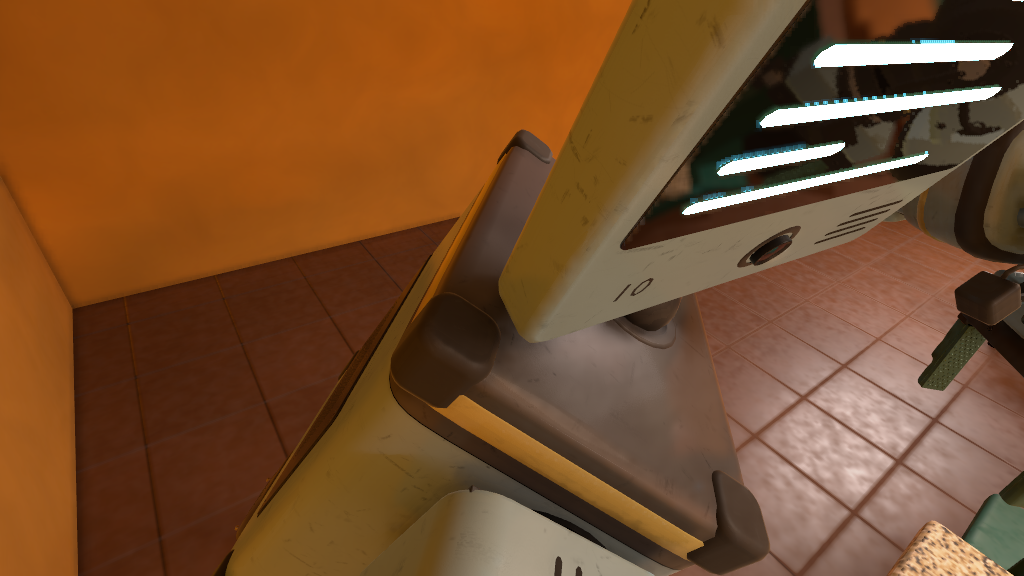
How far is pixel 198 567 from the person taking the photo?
131.1cm

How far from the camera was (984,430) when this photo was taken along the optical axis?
1.949 m

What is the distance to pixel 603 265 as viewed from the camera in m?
0.197

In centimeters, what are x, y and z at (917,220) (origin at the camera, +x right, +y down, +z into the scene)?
(36.1, -6.0, 43.8)

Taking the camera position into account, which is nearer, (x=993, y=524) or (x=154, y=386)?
(x=993, y=524)

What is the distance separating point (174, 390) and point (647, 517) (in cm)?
200.8

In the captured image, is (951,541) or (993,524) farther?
(993,524)

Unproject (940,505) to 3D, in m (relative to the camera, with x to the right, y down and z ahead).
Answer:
(1.436, 0.729, 1.651)

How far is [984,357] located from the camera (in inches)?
91.99

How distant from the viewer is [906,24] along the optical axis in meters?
0.137

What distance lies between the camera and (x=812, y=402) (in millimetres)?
1999

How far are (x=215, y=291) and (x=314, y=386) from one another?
2.734 ft

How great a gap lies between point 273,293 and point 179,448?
2.822ft

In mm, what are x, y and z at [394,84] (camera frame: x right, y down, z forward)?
(-578, -1001, 2422)

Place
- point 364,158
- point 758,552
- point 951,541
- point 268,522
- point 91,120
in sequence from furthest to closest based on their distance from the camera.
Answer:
point 364,158
point 91,120
point 951,541
point 268,522
point 758,552

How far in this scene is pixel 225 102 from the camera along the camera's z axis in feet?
6.714

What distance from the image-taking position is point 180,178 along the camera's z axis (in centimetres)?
209.0

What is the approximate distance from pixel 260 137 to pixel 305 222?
470 mm

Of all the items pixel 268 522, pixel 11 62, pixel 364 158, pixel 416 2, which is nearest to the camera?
pixel 268 522

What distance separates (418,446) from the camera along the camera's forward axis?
0.913 feet

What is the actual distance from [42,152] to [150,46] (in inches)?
21.54

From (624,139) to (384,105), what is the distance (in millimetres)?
2543

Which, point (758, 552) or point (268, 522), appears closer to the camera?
point (758, 552)
